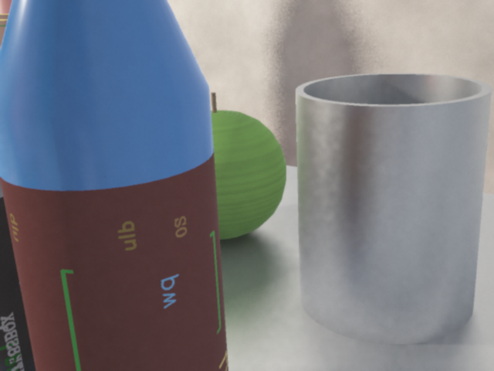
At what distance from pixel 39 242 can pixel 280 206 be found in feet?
0.795

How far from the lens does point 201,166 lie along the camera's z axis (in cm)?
13.6

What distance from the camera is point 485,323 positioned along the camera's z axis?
0.763ft

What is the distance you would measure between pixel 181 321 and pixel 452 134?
4.46 inches

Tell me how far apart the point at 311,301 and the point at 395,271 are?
4.1cm

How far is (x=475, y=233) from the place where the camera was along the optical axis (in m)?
0.222

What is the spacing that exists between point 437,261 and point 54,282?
0.137 m

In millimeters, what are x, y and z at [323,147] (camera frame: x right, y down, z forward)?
(27, -13, 212)

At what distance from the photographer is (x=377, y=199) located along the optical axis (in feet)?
0.674

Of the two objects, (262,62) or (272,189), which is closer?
(272,189)

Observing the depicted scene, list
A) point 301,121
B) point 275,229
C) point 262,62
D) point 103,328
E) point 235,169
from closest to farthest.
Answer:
1. point 103,328
2. point 301,121
3. point 235,169
4. point 275,229
5. point 262,62

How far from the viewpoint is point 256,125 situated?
30.3cm

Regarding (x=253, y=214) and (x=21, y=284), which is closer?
(x=21, y=284)

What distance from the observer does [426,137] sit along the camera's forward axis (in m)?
0.197

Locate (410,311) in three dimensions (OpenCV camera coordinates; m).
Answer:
(0.059, 0.046, 0.217)

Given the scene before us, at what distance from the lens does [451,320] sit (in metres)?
0.224

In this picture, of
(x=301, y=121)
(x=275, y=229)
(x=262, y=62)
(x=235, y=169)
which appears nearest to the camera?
(x=301, y=121)

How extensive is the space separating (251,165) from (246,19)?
0.344 meters

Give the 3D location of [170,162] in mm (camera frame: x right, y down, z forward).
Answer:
(-16, -5, 127)

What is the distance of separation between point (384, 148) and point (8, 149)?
0.396 ft

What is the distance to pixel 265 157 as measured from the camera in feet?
0.964

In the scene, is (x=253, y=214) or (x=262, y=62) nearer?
(x=253, y=214)

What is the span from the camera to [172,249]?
132 mm
